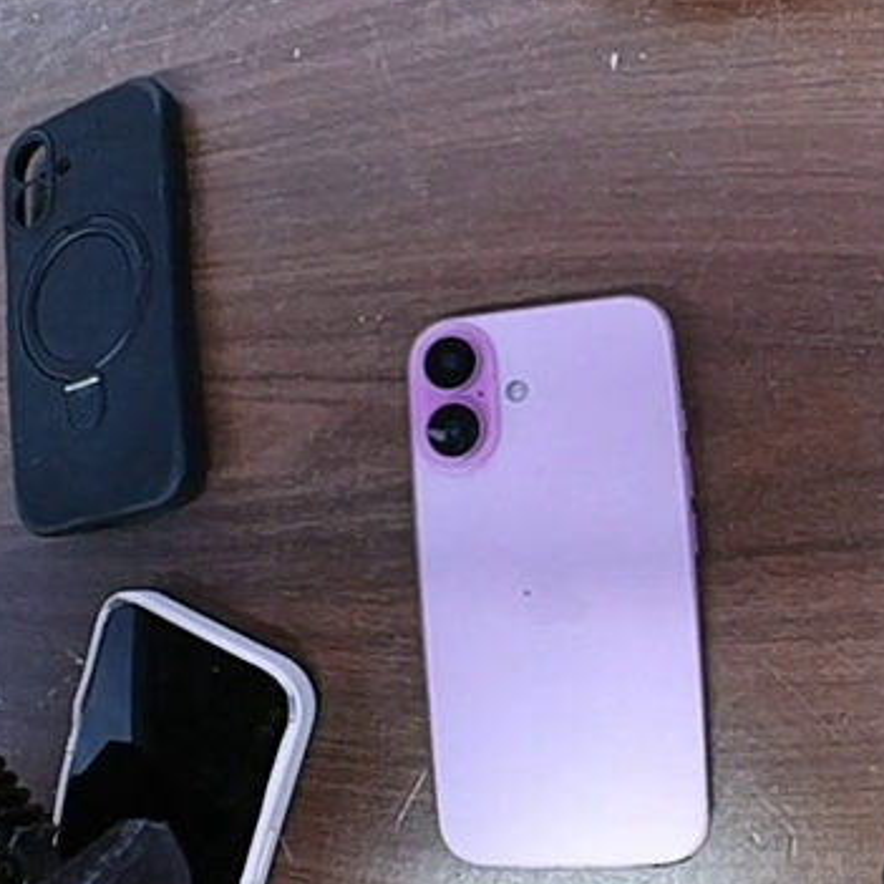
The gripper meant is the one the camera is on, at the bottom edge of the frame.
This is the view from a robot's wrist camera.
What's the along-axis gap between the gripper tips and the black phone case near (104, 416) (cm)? 16.0
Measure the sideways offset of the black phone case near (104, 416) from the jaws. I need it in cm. 13.2 left
